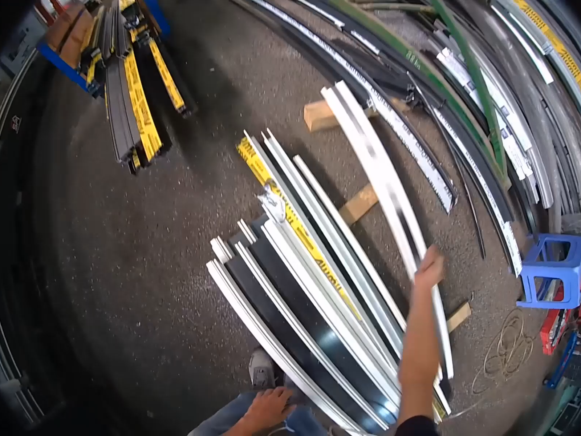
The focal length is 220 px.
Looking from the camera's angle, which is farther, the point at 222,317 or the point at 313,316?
the point at 222,317

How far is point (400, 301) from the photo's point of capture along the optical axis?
78.8 cm

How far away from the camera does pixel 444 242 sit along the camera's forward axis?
791 mm

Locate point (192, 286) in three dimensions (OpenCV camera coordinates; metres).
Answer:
(-0.388, 0.267, 0.794)

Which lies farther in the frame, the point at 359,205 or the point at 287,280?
the point at 359,205

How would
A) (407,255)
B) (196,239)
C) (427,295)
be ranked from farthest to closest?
1. (196,239)
2. (407,255)
3. (427,295)

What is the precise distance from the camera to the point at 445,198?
674 mm

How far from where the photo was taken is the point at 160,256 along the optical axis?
81.0 cm

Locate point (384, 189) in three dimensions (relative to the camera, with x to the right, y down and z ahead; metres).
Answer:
(0.289, -0.090, 0.644)

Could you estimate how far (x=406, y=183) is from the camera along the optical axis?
0.828 m

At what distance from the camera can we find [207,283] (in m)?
0.790

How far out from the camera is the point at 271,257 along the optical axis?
2.322ft

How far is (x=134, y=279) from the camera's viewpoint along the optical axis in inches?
31.46

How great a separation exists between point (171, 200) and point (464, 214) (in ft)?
4.284

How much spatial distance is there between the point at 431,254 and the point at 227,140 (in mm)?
845

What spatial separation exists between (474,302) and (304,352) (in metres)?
0.850

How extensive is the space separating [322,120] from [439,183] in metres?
0.492

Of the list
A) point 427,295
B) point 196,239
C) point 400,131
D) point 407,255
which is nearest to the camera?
point 427,295

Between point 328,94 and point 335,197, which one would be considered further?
point 335,197

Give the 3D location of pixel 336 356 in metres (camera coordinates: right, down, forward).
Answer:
(0.155, 0.474, 0.647)

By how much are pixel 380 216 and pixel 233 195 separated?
1.851ft

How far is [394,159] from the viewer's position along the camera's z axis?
2.755 ft

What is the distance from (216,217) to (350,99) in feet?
2.125
